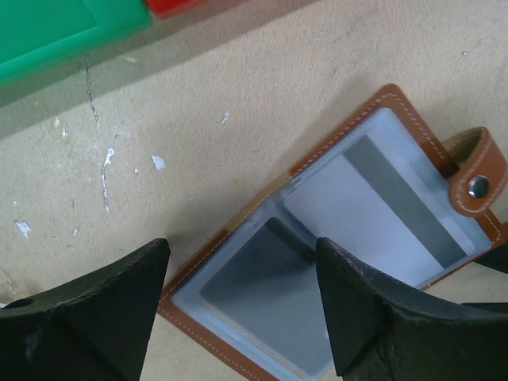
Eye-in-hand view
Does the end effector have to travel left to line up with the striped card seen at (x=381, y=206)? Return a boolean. false
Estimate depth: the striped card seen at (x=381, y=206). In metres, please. approx. 0.146 m
